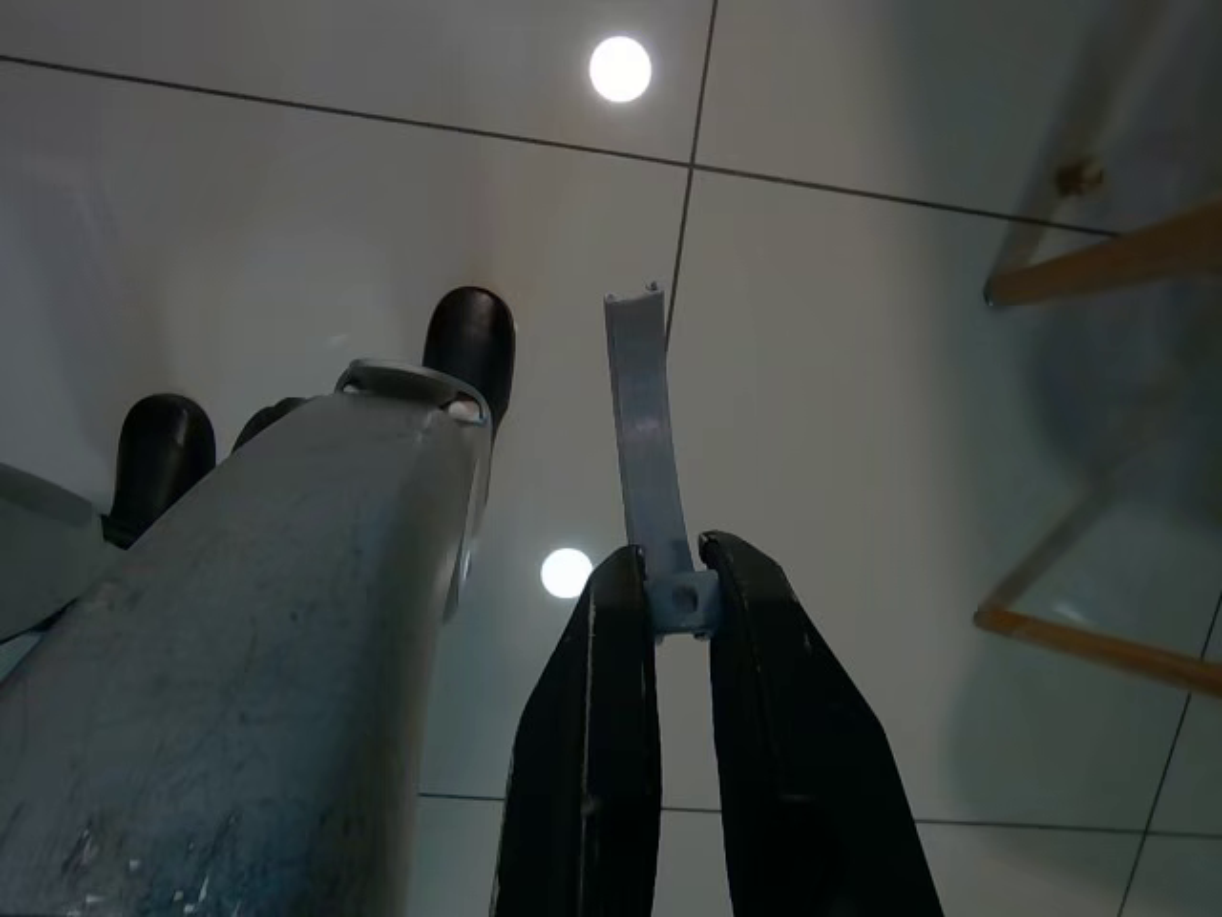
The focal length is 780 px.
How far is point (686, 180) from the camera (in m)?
0.61
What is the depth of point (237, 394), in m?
0.61
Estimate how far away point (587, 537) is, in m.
0.66
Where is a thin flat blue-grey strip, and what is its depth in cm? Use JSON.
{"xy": [644, 419], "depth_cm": 11.3}
